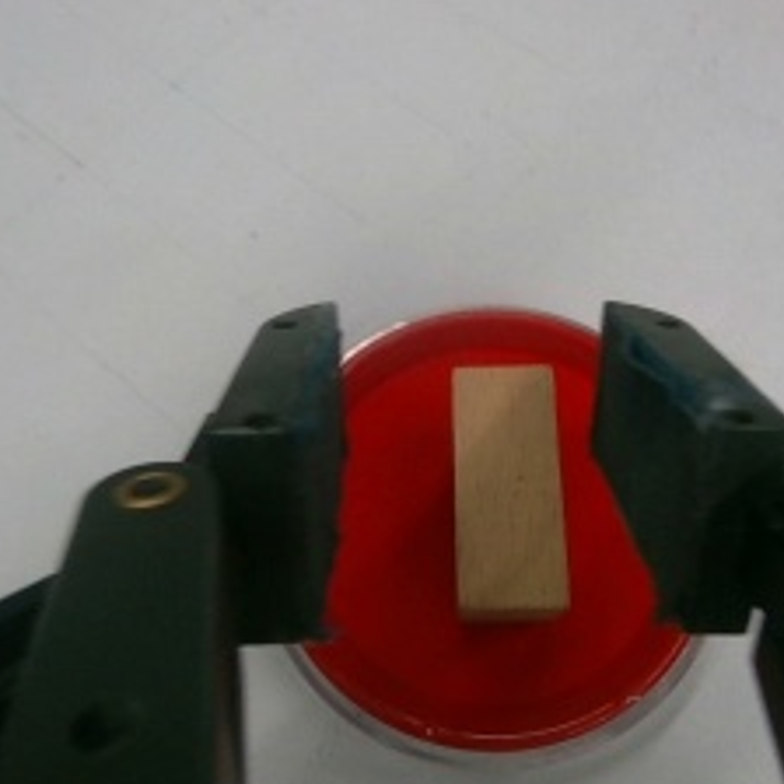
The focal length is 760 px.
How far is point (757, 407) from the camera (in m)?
0.077
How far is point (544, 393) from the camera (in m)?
0.101
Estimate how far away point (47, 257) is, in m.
0.165
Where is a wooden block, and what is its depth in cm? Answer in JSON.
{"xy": [512, 491], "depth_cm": 10.5}
